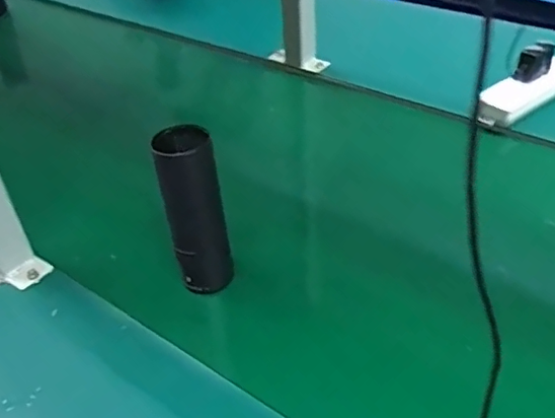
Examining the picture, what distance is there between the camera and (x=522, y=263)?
22.40 inches

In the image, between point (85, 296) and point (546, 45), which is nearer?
point (85, 296)

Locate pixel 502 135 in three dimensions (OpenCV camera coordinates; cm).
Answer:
(31.1, -10.1, 80.9)

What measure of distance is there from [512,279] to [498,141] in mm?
301

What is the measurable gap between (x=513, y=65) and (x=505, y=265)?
354 millimetres

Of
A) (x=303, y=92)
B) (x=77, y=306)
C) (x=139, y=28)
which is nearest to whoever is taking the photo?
(x=77, y=306)

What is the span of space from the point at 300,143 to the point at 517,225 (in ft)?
1.437

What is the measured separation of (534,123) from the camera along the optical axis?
0.807 meters

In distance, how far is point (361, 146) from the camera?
94.5 cm

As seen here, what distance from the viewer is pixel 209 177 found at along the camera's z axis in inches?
20.47

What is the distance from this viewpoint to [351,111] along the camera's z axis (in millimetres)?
910

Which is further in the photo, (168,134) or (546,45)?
(546,45)

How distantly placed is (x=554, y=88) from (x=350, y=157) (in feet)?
1.029

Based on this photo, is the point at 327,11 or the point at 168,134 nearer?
the point at 168,134

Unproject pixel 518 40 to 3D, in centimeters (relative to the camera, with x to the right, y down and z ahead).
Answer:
(30.9, -21.7, 75.4)

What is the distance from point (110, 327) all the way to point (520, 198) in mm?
447

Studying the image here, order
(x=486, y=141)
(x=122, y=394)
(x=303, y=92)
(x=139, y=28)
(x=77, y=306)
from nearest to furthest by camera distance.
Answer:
(x=122, y=394)
(x=77, y=306)
(x=486, y=141)
(x=303, y=92)
(x=139, y=28)

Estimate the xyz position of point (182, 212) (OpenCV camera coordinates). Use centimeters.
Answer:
(-8.7, 0.3, 53.8)

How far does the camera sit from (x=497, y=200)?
620 millimetres

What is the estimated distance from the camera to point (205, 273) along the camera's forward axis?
0.564 metres

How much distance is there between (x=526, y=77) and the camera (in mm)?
813

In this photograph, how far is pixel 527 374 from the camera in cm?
59.1

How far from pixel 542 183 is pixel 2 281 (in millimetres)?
613
